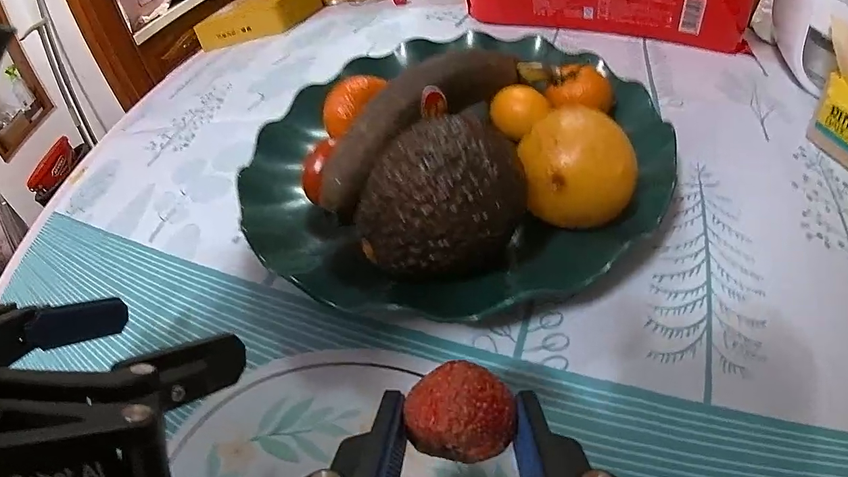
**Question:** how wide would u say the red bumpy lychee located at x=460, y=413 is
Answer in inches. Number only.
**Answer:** 1.2

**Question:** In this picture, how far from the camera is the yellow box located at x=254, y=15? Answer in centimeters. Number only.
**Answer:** 40.5

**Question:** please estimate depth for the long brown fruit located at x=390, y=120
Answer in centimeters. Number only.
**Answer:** 17.3

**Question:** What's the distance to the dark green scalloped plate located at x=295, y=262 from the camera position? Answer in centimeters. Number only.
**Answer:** 17.2

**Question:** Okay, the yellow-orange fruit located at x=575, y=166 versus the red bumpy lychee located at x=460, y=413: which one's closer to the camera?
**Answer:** red bumpy lychee

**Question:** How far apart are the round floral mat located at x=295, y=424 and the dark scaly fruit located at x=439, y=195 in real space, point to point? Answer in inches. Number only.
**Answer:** 4.2

